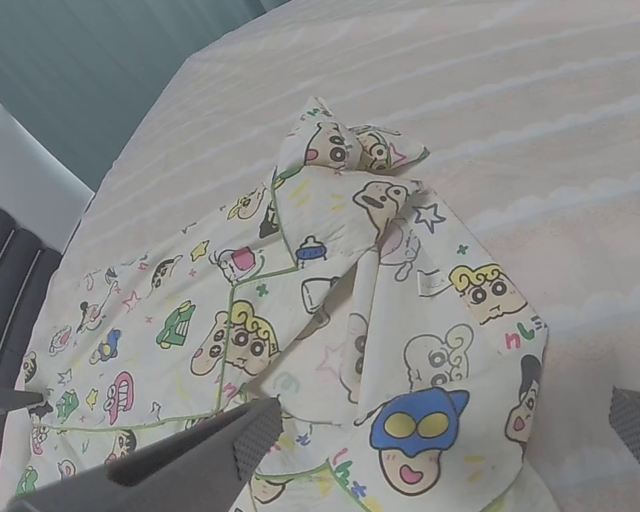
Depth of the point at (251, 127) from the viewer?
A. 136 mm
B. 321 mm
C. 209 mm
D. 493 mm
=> D. 493 mm
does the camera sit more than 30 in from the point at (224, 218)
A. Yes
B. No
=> B. No
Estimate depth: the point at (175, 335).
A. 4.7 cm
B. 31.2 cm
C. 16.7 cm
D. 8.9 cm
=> B. 31.2 cm
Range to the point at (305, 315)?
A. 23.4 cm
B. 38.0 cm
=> A. 23.4 cm
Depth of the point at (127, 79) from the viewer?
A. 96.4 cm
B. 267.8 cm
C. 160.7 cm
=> C. 160.7 cm
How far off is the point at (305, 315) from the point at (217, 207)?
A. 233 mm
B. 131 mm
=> A. 233 mm
